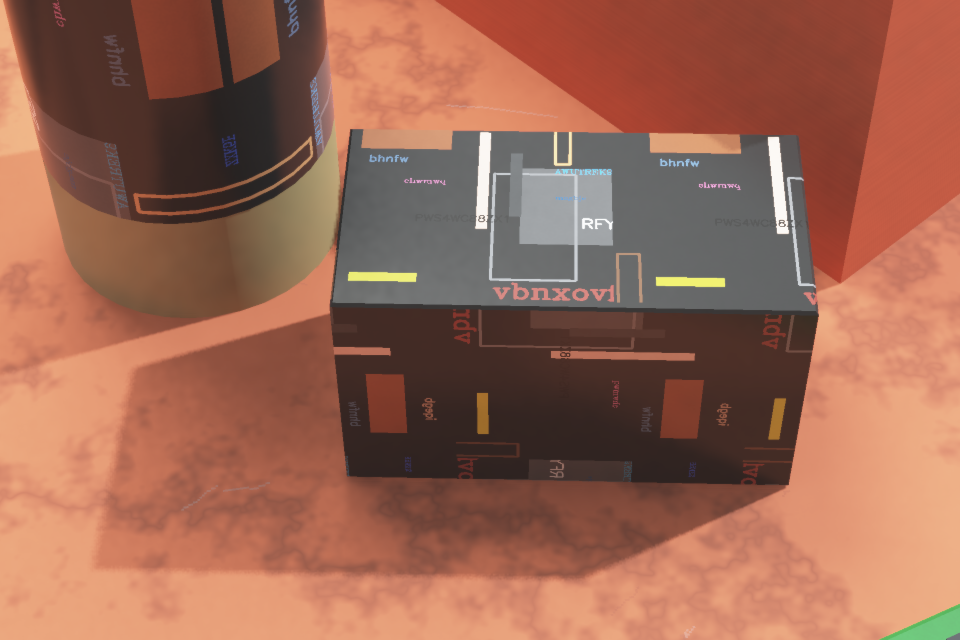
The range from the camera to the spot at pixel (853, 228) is 22.2 inches.
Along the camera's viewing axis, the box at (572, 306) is 18.9 inches out.
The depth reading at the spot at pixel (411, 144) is 20.5 inches.
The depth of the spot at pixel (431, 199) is 19.9 inches.
